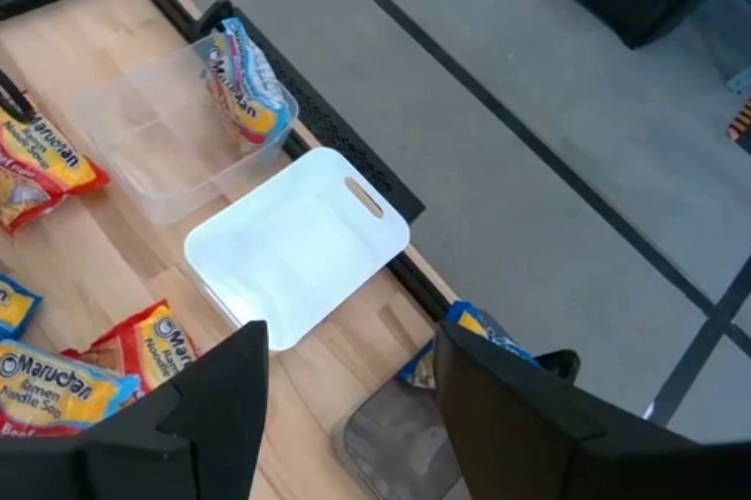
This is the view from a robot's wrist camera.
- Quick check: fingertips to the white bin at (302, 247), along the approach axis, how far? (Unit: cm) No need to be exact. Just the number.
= 37
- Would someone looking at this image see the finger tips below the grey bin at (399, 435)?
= no
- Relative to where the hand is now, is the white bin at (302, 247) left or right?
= left
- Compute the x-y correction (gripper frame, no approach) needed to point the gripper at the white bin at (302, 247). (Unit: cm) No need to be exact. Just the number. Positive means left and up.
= [2, -10]
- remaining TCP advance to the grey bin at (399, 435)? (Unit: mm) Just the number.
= 292
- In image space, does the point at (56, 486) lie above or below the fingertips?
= below
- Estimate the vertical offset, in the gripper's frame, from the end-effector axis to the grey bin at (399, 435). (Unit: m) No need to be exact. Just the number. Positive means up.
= -0.28
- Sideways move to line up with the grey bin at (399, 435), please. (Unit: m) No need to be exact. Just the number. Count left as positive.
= -0.08
